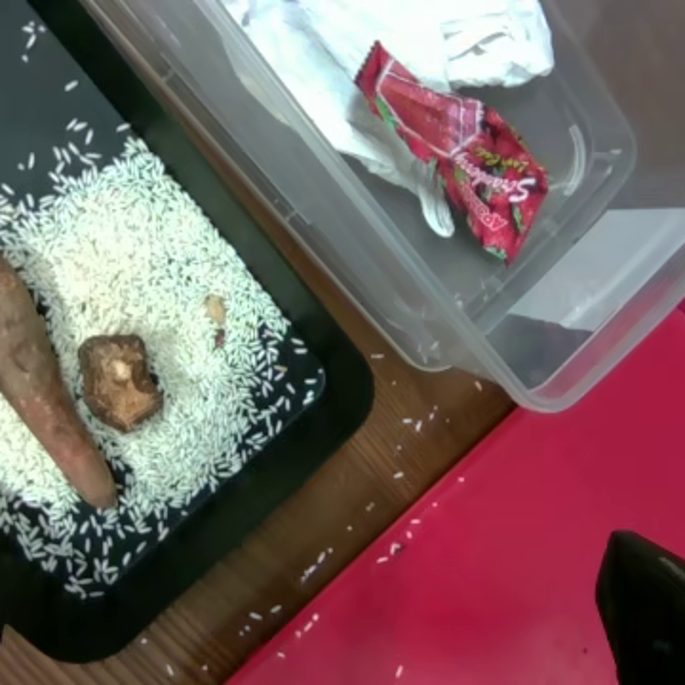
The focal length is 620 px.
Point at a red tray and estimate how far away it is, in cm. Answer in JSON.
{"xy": [668, 463], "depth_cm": 39.3}
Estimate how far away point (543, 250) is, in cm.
33.8
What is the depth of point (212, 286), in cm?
29.6
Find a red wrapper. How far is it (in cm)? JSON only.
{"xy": [457, 134], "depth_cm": 29.6}
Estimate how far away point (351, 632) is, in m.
0.34
